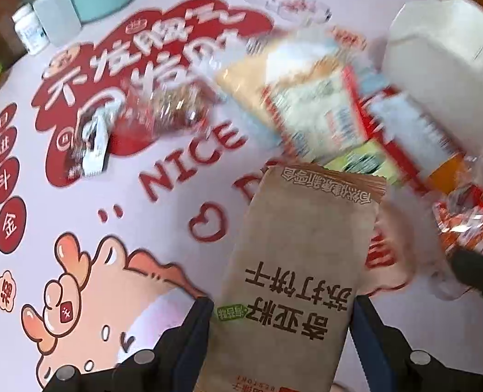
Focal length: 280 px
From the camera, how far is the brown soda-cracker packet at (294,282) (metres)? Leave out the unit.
0.113
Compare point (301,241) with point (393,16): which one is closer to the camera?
point (301,241)
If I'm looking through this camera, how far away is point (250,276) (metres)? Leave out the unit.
0.116
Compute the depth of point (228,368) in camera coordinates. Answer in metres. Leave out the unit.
0.101
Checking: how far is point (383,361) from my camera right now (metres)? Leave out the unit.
0.064
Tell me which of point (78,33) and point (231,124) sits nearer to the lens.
point (231,124)
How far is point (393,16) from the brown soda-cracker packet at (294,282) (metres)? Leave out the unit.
0.466
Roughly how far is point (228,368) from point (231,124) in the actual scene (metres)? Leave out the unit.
0.197
